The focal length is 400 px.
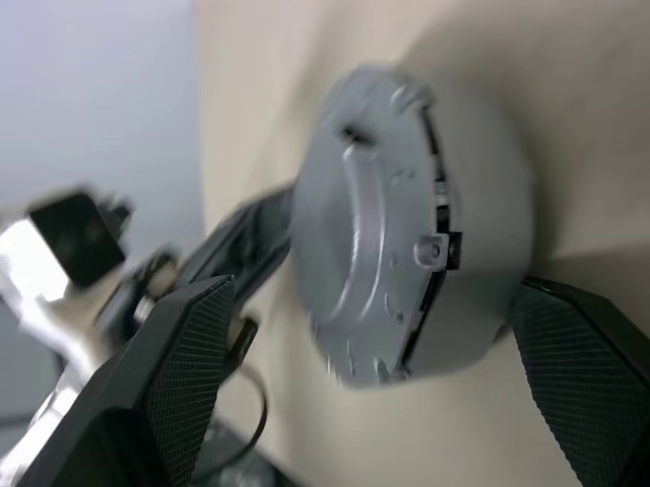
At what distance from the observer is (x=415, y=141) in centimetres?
7.8

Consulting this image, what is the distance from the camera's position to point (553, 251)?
3.85 inches

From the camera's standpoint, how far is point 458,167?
0.077 metres

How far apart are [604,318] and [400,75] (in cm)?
6.2

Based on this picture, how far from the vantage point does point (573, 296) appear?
0.075 meters

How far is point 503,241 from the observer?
8.2 centimetres

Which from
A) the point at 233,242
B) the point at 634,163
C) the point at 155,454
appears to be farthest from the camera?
the point at 233,242

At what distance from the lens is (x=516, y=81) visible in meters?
0.106

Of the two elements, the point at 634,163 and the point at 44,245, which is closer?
the point at 634,163

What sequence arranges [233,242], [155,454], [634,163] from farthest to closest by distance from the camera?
[233,242]
[634,163]
[155,454]

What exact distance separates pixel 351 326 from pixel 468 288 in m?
0.032

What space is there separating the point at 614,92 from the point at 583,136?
0.010 m

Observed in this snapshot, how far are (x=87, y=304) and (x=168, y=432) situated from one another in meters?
0.129

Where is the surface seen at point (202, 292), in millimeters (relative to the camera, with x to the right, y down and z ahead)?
(-24, 10, 83)

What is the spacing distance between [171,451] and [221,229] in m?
0.102

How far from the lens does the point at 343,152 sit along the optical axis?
10.0 cm

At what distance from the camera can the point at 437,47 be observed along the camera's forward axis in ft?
0.440

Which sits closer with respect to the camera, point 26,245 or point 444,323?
point 444,323

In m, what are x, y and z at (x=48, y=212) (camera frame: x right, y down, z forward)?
(-0.109, -0.012, 0.159)

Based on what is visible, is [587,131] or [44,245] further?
[44,245]

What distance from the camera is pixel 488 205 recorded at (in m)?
0.079

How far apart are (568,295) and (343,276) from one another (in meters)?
0.049

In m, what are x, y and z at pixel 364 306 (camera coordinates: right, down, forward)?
(0.011, 0.015, 0.097)
